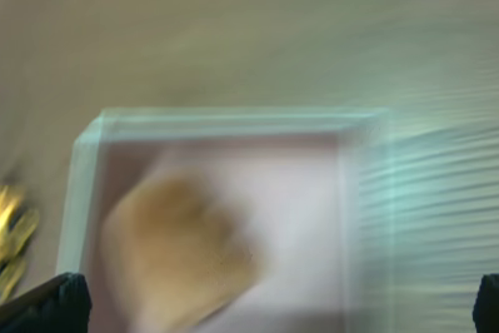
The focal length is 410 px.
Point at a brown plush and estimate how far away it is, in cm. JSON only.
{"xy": [180, 264], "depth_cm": 27.3}
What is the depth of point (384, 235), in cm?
31.8
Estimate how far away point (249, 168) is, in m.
0.349
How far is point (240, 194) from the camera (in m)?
0.346
